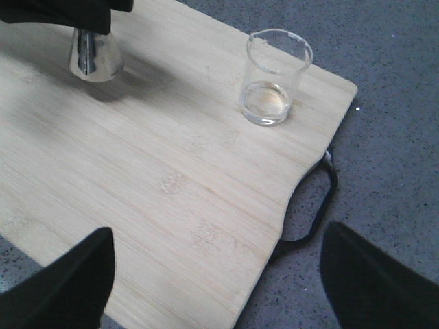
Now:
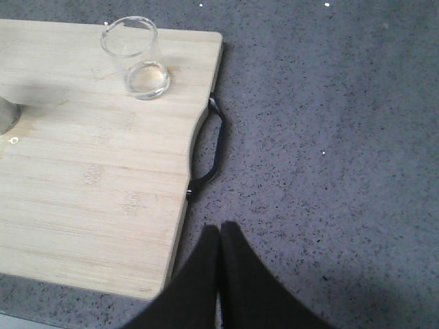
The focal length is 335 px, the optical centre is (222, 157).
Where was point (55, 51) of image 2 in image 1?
[176, 34]
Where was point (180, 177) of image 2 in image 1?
[269, 231]
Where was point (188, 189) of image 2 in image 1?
[274, 250]
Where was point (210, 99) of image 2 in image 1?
[326, 152]
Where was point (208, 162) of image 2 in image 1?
[301, 223]
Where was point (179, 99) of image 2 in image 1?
[292, 138]
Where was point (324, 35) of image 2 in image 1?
out of view
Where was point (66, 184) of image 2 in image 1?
[139, 181]
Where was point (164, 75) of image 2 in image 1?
[285, 105]
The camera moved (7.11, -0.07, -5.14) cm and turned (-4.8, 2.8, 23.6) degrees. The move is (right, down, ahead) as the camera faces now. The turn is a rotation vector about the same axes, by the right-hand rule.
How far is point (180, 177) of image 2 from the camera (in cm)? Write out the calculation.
In image 1: (269, 231)
Lens distortion: small
Corrected for the turn = (269, 231) rotated by (4.8, -2.8, -23.6) degrees = (272, 181)
Parallax in x = 272 - 180 = 92 px
Pixels from centre = 272 - 222 = 50 px
Depth = (focal length * move right - pixels from centre * move ahead) / parallax = (335 * 7.11 - 50 * (-5.14)) / 92 = (2381.85 - (-257)) / 92 = 2638.85 / 92 = 28.7 cm
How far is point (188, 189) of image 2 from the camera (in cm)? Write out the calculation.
In image 1: (274, 250)
Lens distortion: small
Corrected for the turn = (274, 250) rotated by (4.8, -2.8, -23.6) degrees = (283, 196)
Parallax in x = 283 - 188 = 95 px
Pixels from centre = 283 - 222 = 61 px
Depth = (focal length * move right - pixels from centre * move ahead) / parallax = (335 * 7.11 - 61 * (-5.14)) / 95 = (2381.85 - (-313.54)) / 95 = 2695.39 / 95 = 28.4 cm
